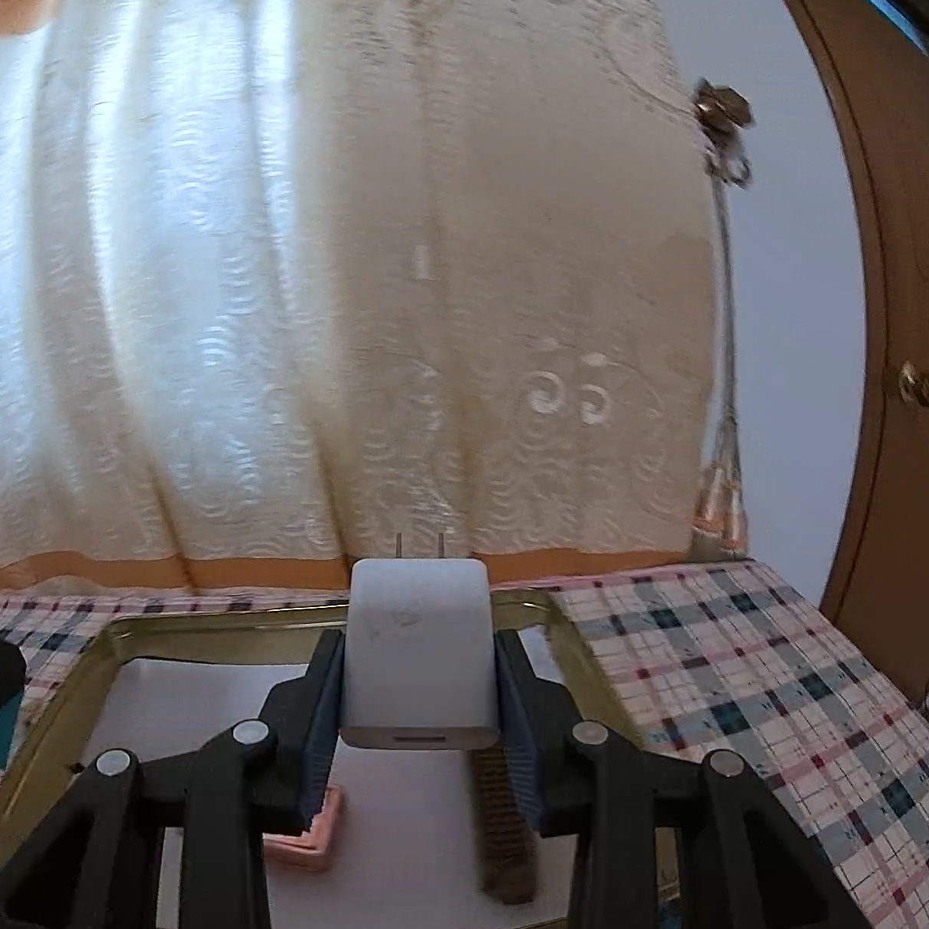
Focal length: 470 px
Where should a highlight box go to cover the plaid cloth @ (755, 683), left or right?
right
Does the plaid cloth @ (755, 683) appear somewhere other than right of the photo's centre?
no
